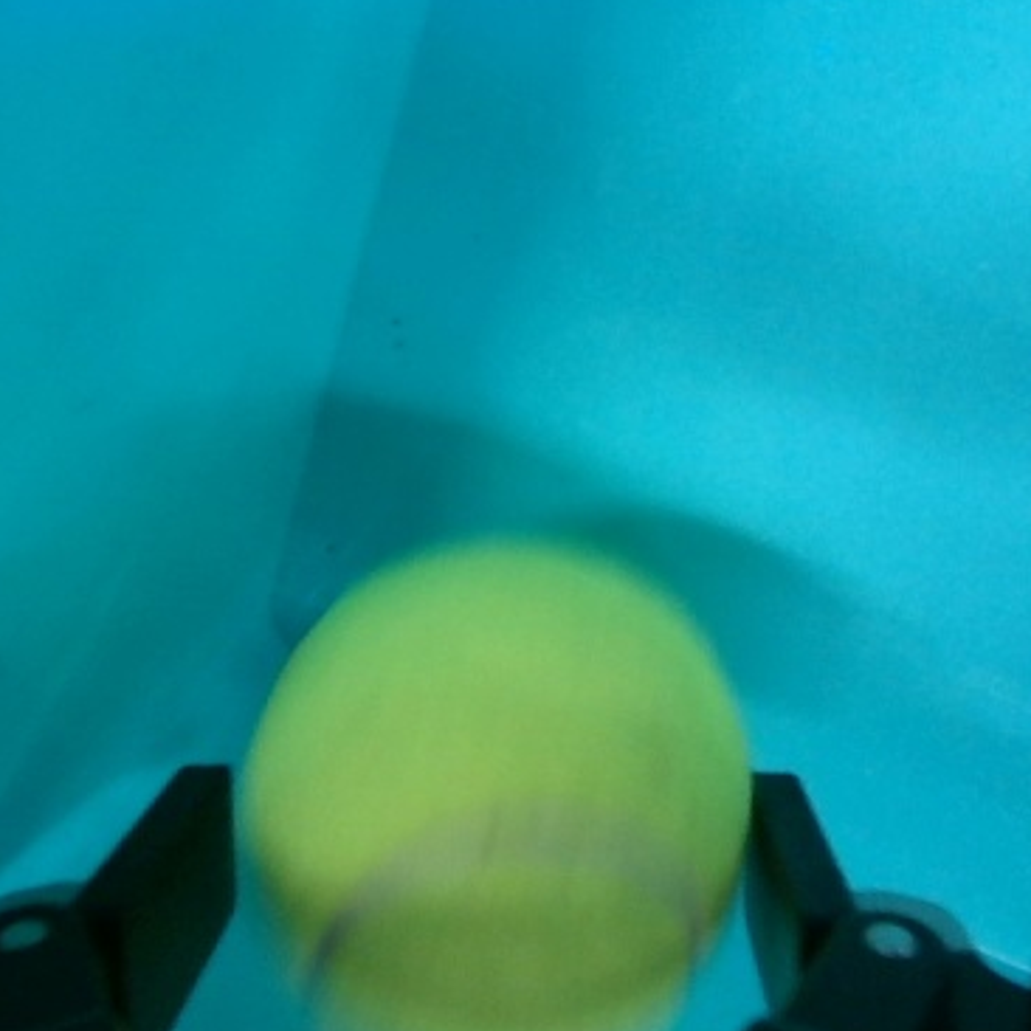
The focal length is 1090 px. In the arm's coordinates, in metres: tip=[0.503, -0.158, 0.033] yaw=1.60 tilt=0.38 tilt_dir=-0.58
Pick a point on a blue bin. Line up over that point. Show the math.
Blue bin: at (863, 181)
Where the gripper would land: (495, 815)
Offset right in the picture ≈ 0.047 m
Offset up in the picture ≈ 0.089 m
Picture right, in the arm's axes = (cos(yaw), sin(yaw)) = (cos(1.60), sin(1.60)) = (-0.029, 1.000)
Picture up, in the arm's axes = (-sin(yaw), cos(yaw)) = (-1.000, -0.029)
Move = offset right * picture right + offset up * picture up = 0.047 * (-0.029, 1.000) + 0.089 * (-1.000, -0.029) = (-0.090, 0.044) m
Goal = tip + move = (0.503, -0.158) + (-0.090, 0.044) = (0.413, -0.114) m
Length of the move = sqrt((-0.090)^2 + 0.044^2) = 0.100 m
Already lined up (within 0.02 m)? 0.100 >= 0.02, so no
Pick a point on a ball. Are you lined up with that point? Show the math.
Ball: at (494, 787)
Where the gripper would land: (495, 815)
Offset right in the picture ≈ 0.007 m
Offset up in the picture ≈ 0.025 m
Picture right, in the arm's axes = (cos(yaw), sin(yaw)) = (cos(1.60), sin(1.60)) = (-0.029, 1.000)
Picture up, in the arm's axes = (-sin(yaw), cos(yaw)) = (-1.000, -0.029)
Move = offset right * picture right + offset up * picture up = 0.007 * (-0.029, 1.000) + 0.025 * (-1.000, -0.029) = (-0.025, 0.006) m
Goal = tip + move = (0.503, -0.158) + (-0.025, 0.006) = (0.478, -0.152) m
Length of the move = sqrt((-0.025)^2 + 0.006^2) = 0.026 m
Lined up (within 0.02 m)? 0.026 >= 0.02, so no
